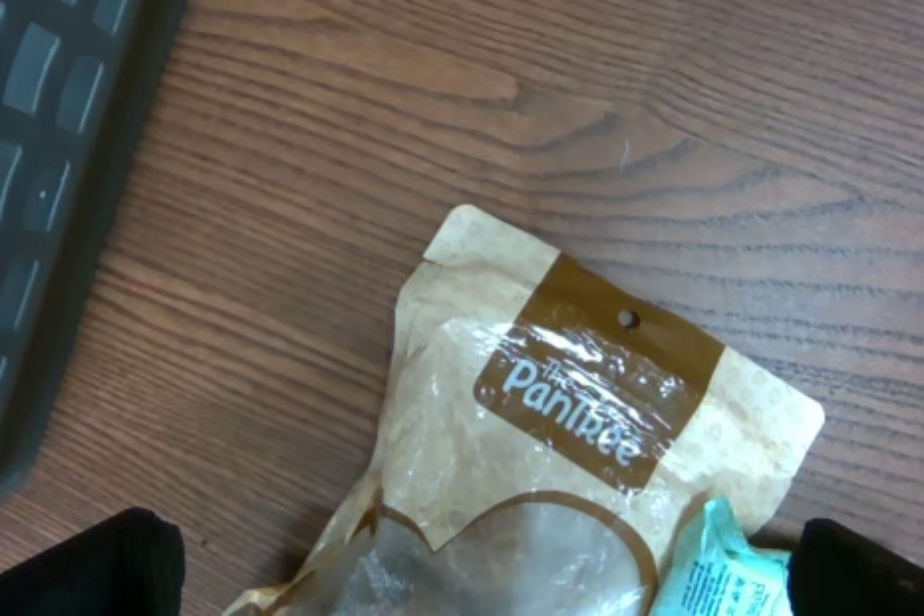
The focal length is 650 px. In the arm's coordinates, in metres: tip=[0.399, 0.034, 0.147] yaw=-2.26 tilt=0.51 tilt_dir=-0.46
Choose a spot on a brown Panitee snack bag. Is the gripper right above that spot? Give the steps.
Brown Panitee snack bag: at (581, 418)
Where the gripper would land: (524, 433)
Gap right in the image ≈ 0.020 m
Gap up in the image ≈ 0.005 m
Image right, in the arm's axes = (cos(yaw), sin(yaw)) = (cos(-2.26), sin(-2.26)) = (-0.636, -0.772)
Image up, in the arm's axes = (-sin(yaw), cos(yaw)) = (0.772, -0.636)
Move = gap right × image right + gap up × image up = 0.020 × (-0.636, -0.772) + 0.005 × (0.772, -0.636) = (-0.009, -0.019) m
Goal = tip + move = (0.399, 0.034) + (-0.009, -0.019) = (0.390, 0.015) m
Length of the move = √((-0.009)² + (-0.019)²) = 0.021 m
Lined up (within 0.02 m)? 0.021 ≥ 0.02, so no
